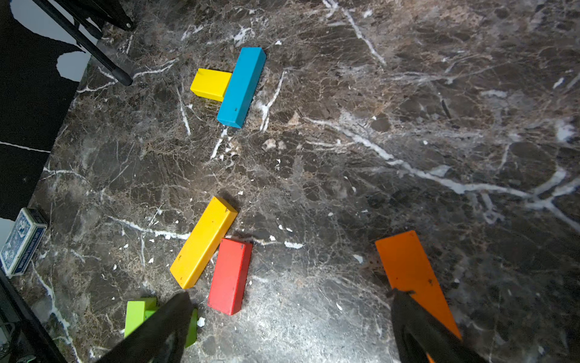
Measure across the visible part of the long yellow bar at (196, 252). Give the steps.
True span: about 9.4 cm
Opposite edges: (178, 283), (227, 202)
Apparent span = sqrt((227 - 178)^2 + (283 - 202)^2) = 95 px
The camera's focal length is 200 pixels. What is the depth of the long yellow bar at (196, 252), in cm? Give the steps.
Depth = focal length * true span / apparent span = 200 * 9.4 / 95 = 19.8 cm
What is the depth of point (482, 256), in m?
0.141
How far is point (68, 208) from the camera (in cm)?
34.6
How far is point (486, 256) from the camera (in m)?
0.140
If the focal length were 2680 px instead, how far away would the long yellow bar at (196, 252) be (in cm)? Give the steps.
Depth = focal length * true span / apparent span = 2680 * 9.4 / 95 = 265.2 cm
